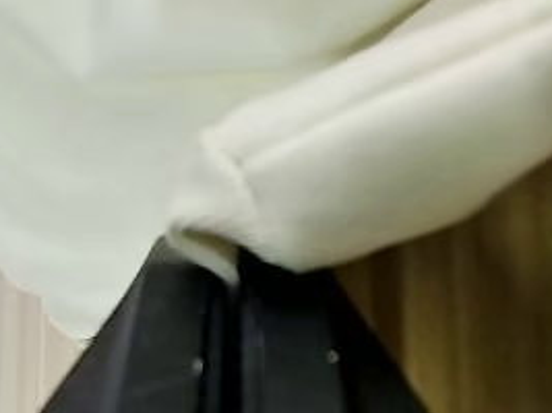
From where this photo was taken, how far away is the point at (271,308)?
6.5 cm
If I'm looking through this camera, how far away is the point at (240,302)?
6.7 cm
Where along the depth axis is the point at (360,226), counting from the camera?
6.8 cm
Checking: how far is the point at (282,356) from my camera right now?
6.2 cm
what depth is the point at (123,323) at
6.4 cm
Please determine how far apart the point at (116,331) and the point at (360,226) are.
2.8 cm
